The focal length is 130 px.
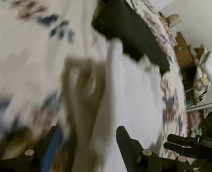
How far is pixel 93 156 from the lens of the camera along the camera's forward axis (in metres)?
0.15

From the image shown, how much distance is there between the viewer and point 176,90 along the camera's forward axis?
543 millimetres

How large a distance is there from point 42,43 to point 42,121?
116mm

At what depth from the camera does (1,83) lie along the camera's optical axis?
109 millimetres

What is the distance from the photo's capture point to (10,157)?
0.09m

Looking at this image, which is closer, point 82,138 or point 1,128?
point 1,128

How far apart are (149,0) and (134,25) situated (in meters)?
1.29

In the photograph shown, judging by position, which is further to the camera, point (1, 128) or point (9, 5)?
point (9, 5)

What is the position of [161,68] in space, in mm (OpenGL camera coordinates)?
(175, 57, -360)

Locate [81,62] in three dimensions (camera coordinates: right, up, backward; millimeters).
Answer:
(-40, 40, -203)

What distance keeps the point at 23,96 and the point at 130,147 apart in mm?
130

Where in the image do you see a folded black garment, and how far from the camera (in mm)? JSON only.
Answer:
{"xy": [127, 26], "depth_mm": 293}

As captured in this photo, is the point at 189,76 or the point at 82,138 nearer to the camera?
the point at 82,138

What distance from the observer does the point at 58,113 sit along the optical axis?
0.15 meters

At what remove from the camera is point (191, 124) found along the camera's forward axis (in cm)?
203.3

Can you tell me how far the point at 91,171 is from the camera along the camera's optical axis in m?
0.14

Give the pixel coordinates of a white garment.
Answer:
(129, 112)

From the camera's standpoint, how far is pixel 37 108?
0.13 m

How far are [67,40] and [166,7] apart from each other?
1725 mm
